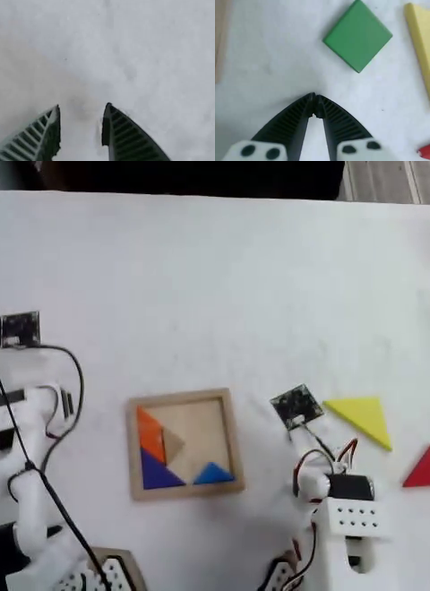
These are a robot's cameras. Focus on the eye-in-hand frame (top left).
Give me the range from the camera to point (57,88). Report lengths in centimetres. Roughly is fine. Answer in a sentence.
In camera coordinates, point (57,88) has a depth of 13 cm.

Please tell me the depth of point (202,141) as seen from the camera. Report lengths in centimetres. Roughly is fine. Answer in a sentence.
Point (202,141) has a depth from the camera of 14 cm.

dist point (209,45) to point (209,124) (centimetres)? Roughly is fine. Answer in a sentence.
From point (209,45) to point (209,124) it is 4 cm.

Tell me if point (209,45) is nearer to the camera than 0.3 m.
yes

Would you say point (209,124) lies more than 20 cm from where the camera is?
no

